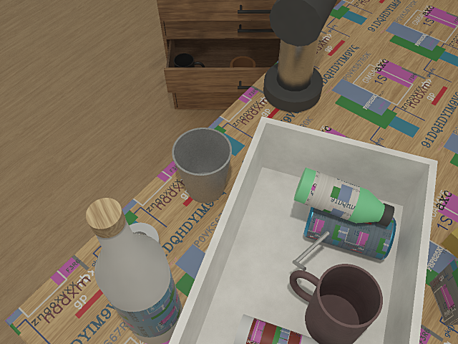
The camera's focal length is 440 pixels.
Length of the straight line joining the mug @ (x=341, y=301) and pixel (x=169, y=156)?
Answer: 48 inches
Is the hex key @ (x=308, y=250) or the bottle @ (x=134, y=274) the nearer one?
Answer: the bottle
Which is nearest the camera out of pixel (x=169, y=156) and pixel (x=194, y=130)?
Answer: pixel (x=194, y=130)
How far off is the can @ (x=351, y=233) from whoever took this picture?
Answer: 24 inches
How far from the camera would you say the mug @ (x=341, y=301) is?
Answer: 24 inches
